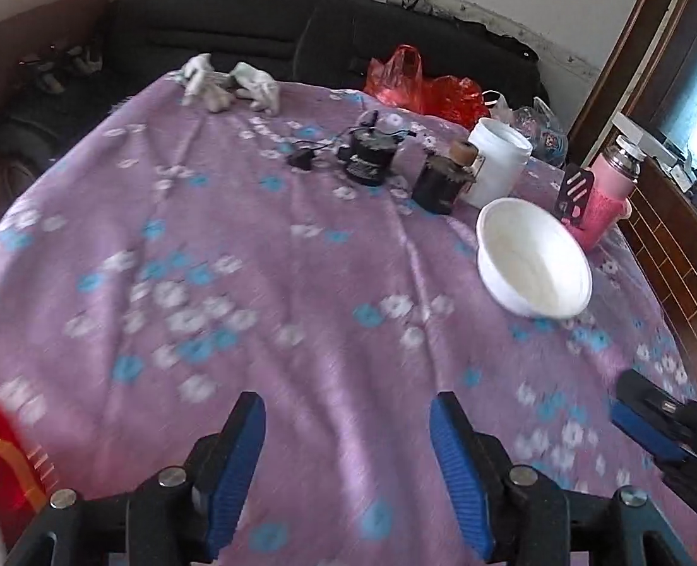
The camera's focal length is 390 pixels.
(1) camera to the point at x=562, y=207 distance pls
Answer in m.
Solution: 0.45
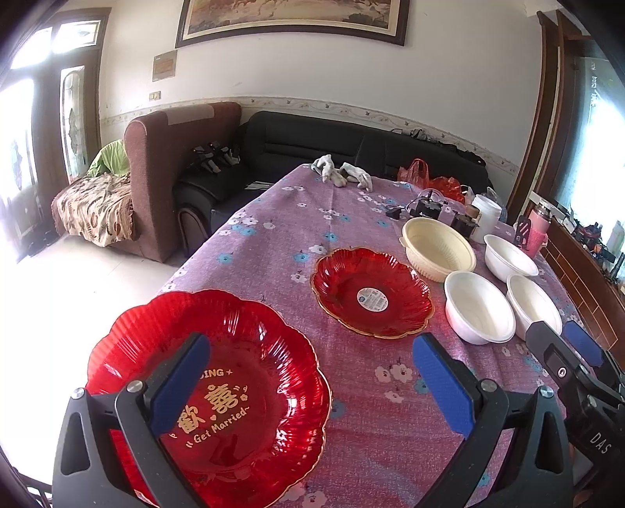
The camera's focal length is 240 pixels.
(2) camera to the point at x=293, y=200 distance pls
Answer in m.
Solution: 0.52
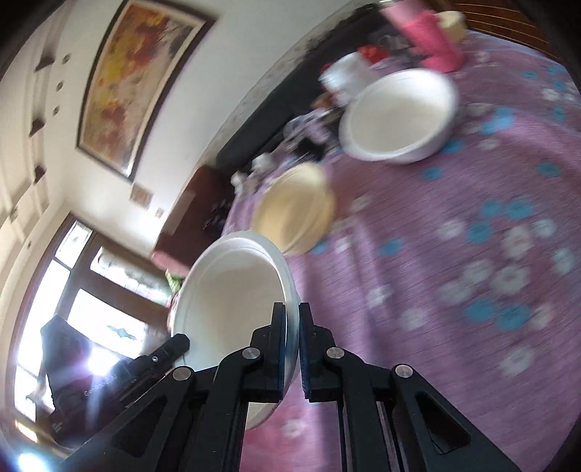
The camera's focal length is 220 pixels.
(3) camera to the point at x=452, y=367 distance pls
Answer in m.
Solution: 0.10
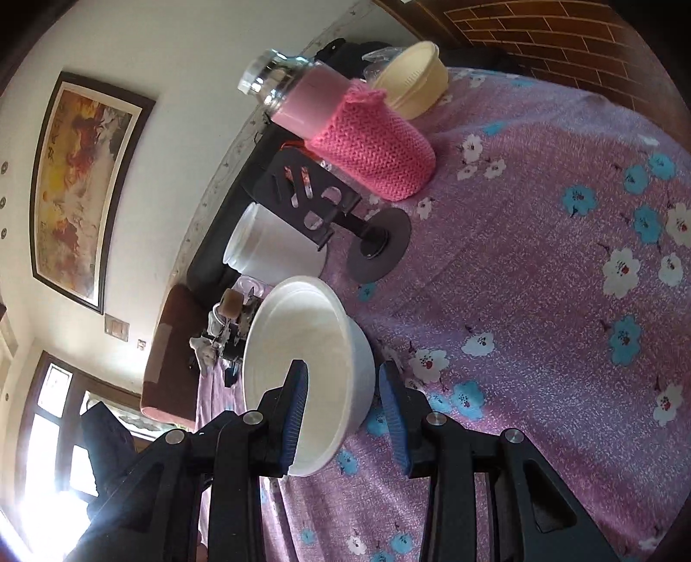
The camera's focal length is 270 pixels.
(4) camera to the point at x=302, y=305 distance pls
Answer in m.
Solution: 0.23
